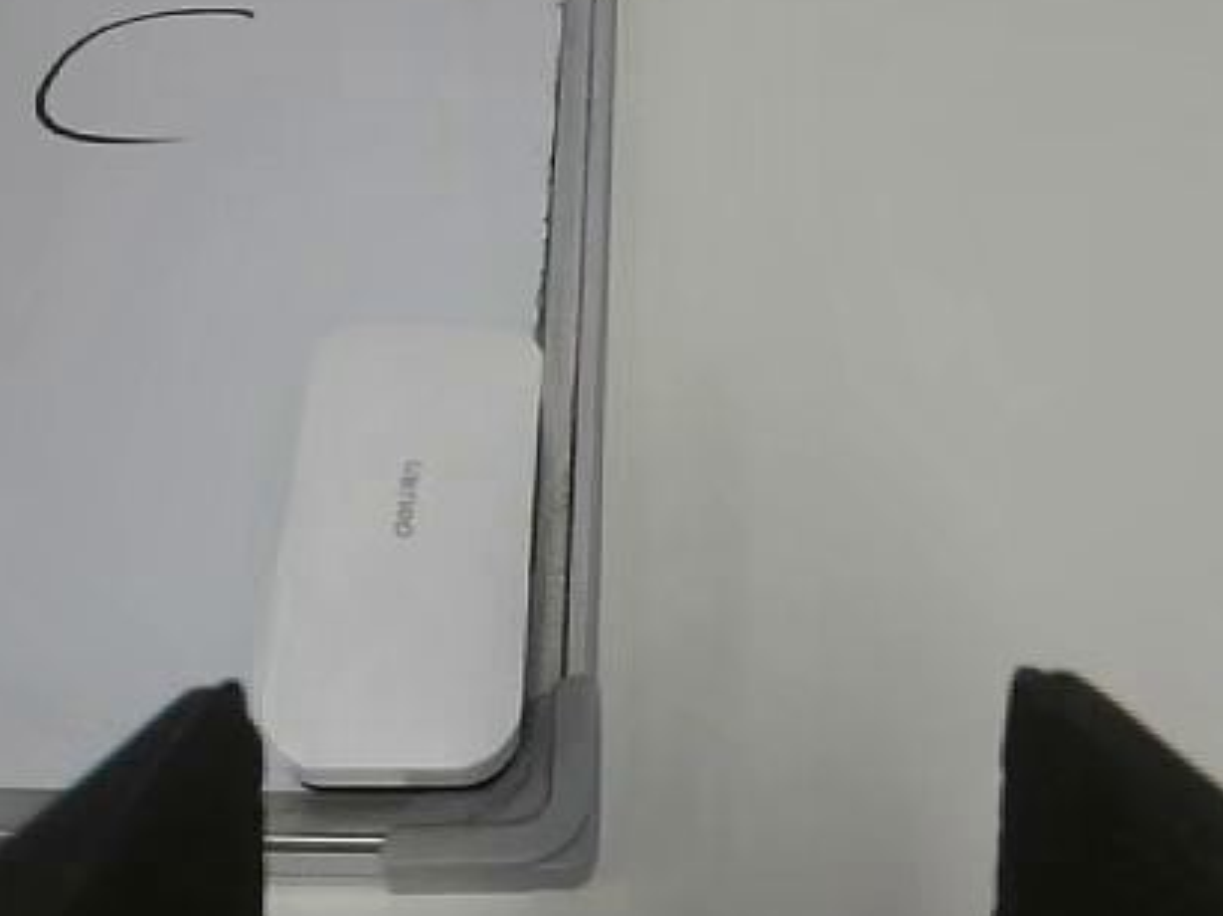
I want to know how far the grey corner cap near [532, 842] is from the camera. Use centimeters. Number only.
32.5
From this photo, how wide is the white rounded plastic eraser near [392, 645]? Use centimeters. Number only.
6.4
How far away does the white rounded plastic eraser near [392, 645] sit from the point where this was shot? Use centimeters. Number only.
34.2
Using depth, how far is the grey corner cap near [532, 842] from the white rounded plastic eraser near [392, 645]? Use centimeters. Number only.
5.6
